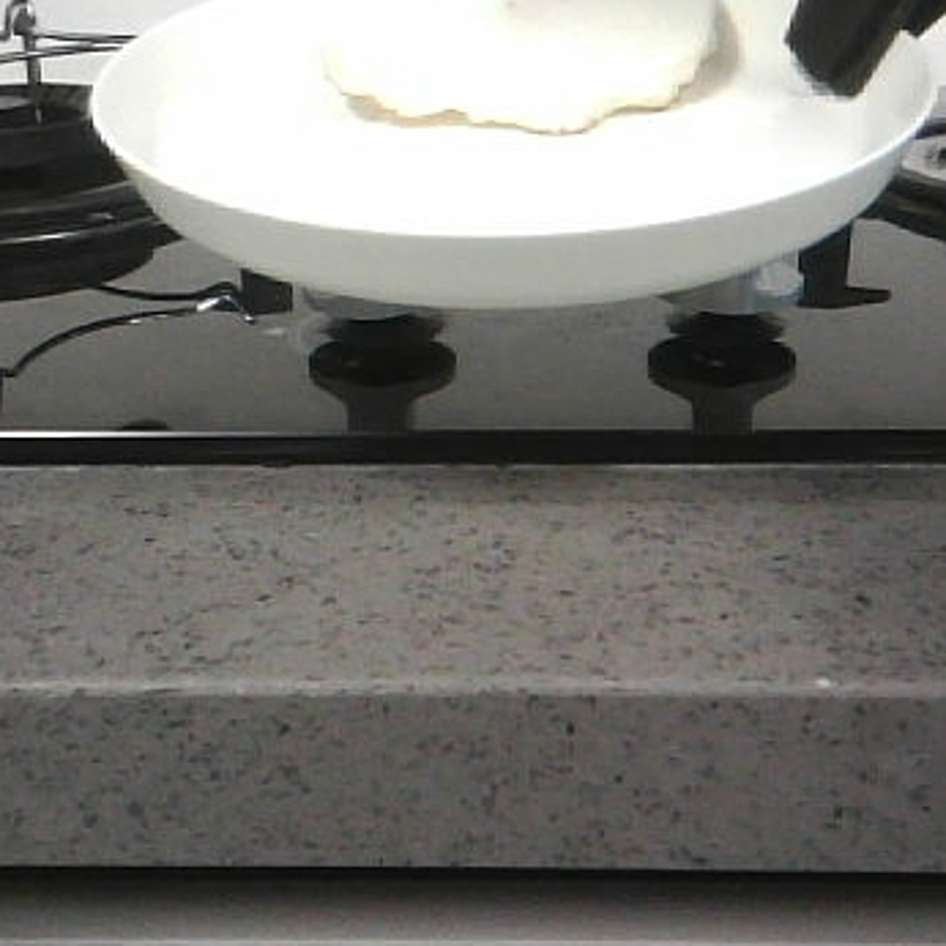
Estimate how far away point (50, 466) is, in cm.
31.1
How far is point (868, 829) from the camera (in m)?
0.241
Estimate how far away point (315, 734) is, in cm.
23.4
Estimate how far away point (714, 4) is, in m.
0.360
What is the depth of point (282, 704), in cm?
23.3
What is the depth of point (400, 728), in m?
0.234
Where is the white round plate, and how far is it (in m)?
(214, 99), 0.339 m
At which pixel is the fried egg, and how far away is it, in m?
(490, 25), 0.328 m
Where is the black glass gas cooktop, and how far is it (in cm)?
(944, 375), 48.6 cm
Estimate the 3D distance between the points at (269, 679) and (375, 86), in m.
0.147
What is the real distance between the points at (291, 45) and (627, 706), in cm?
21.7
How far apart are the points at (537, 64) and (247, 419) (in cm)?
57.8
